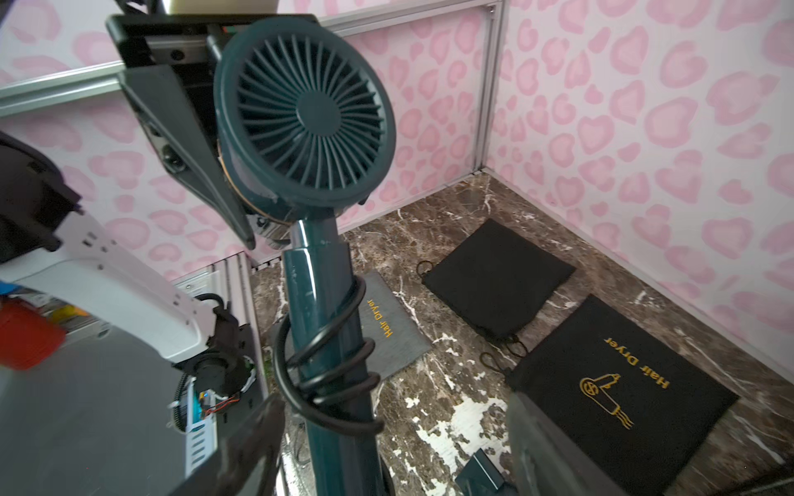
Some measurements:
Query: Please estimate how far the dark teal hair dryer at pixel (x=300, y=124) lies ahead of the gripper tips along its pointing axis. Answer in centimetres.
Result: Approximately 5 cm.
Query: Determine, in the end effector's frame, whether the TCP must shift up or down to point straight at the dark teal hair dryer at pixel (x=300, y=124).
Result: It's up in the gripper's frame.
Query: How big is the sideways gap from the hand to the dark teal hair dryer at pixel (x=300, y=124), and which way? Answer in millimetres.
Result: Something like 35 mm left.
